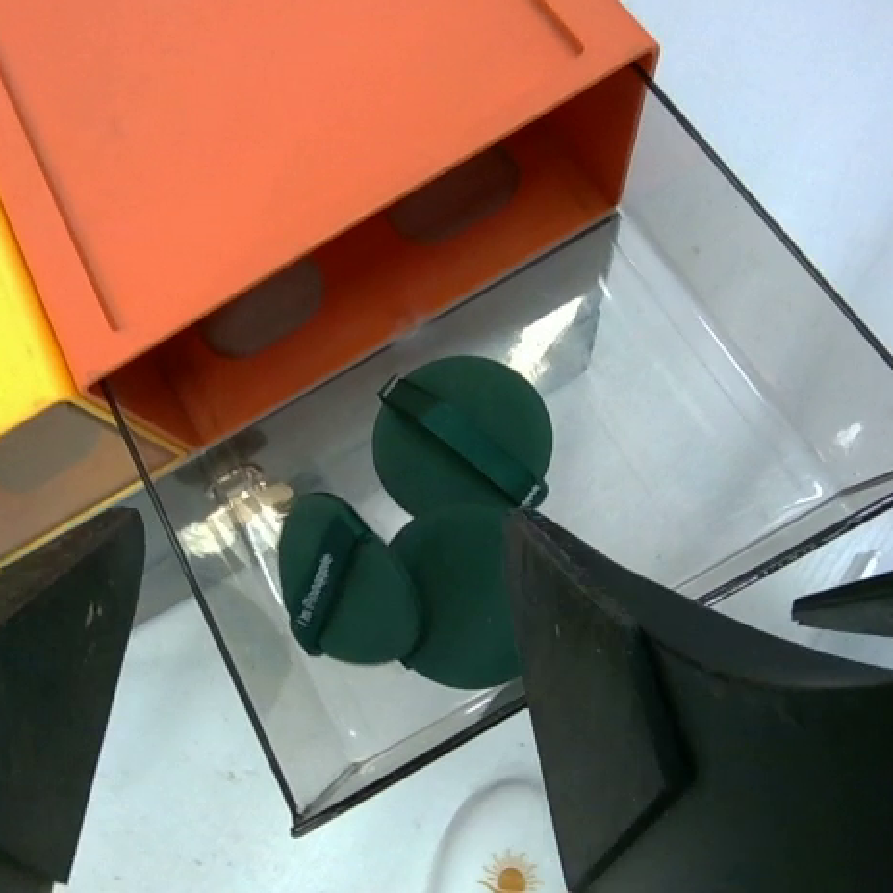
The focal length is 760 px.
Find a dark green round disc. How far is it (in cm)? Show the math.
Location: (449, 547)
Endpoints: (448, 506), (460, 688)
Span in the image = √((460 - 448)² + (688 - 506)²) = 182 px
True span ≈ 5.1 cm
Depth = focal length · true span / span in the image = 760 · 5.1 / 182 = 21.3 cm
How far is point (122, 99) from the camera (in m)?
0.21
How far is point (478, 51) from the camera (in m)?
0.19
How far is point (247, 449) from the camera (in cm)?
26.7
